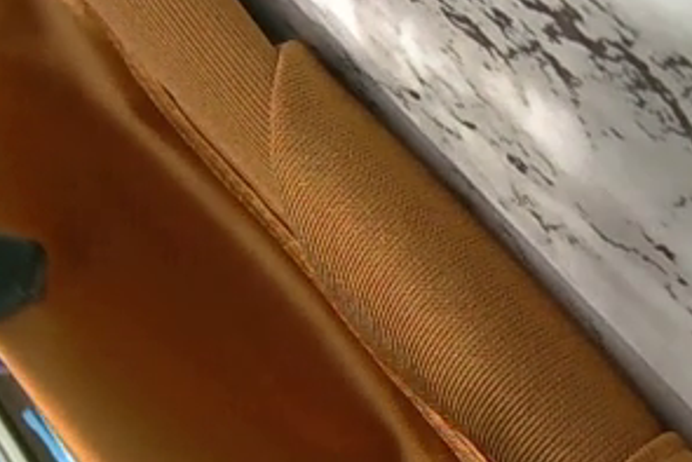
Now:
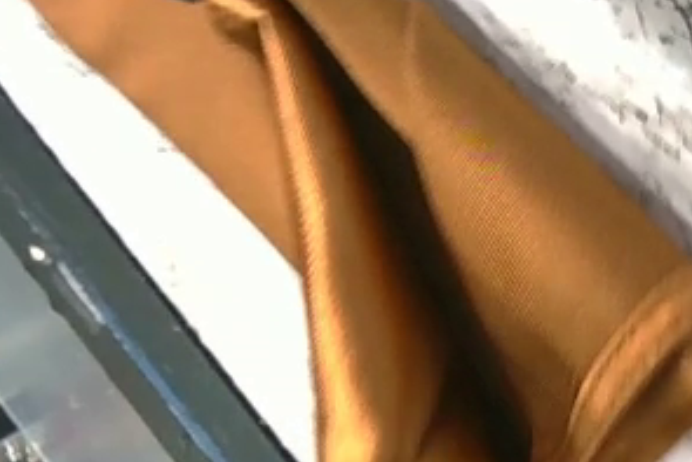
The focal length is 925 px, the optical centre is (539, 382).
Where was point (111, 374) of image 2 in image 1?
hidden
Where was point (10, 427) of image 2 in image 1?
out of view
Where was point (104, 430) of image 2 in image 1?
out of view
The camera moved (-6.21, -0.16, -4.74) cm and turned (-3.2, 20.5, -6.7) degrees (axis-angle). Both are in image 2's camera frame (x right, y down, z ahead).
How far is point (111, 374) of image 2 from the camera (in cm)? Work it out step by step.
Match in image 1: hidden, so can't triangulate
Depth by eye ≈ 45.7 cm
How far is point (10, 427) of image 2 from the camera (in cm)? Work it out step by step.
Match in image 1: out of view, so can't triangulate
Depth by eye ≈ 79.6 cm
